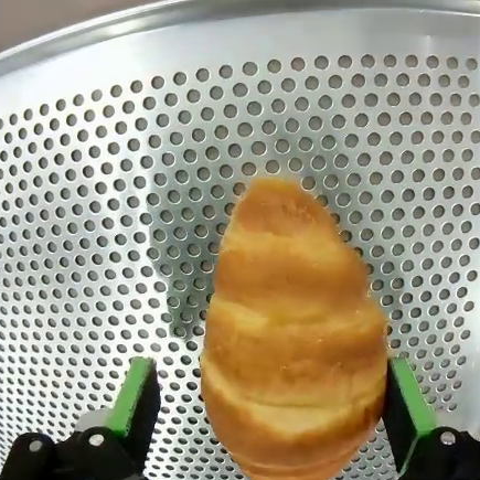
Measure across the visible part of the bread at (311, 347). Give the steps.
True size ≈ 5.9 cm
Opposite edges: (205, 330), (387, 359)
Size in pixels = sqrt((387 - 205)^2 + (359 - 330)^2) = 184 px
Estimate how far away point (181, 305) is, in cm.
16.0
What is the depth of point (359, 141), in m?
0.137
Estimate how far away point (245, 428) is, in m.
0.117
